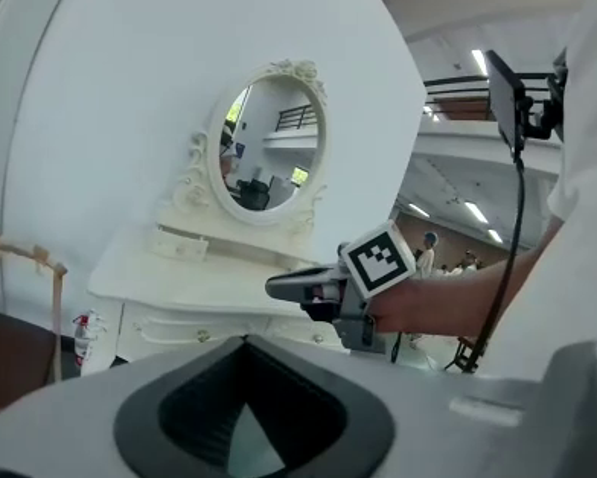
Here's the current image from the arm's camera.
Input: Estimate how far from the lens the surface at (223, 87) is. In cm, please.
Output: 55.8 centimeters
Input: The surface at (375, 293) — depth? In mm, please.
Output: 277 millimeters
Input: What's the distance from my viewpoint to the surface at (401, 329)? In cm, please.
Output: 30.2 centimeters
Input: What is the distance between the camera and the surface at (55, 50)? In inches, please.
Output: 10.4 inches
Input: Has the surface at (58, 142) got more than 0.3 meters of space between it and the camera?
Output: Yes
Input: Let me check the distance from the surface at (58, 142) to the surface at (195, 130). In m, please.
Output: 0.407 meters
